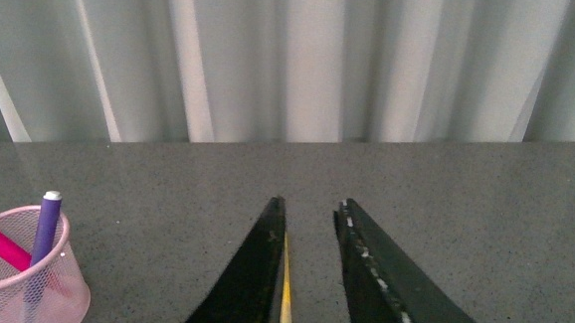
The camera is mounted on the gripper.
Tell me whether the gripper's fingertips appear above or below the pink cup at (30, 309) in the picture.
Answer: above
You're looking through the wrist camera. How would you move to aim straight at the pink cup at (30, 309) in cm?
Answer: 20.2 centimetres left, 22.0 centimetres down
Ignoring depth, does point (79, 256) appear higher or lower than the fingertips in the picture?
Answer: lower
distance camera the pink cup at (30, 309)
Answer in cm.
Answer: 31.5 centimetres
